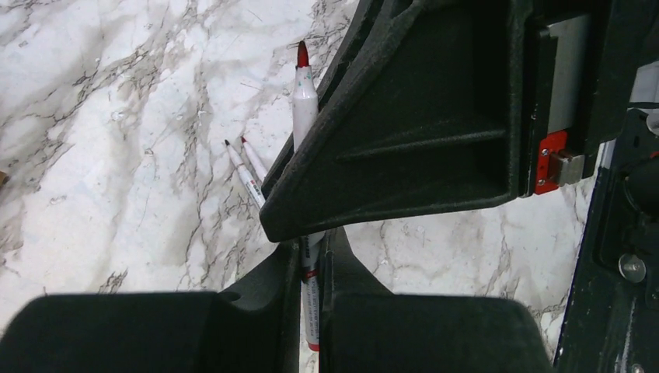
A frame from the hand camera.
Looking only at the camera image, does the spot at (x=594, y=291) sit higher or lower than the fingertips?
Lower.
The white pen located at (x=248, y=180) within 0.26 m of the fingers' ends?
Yes.
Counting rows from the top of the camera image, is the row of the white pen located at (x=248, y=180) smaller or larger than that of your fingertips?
Smaller.
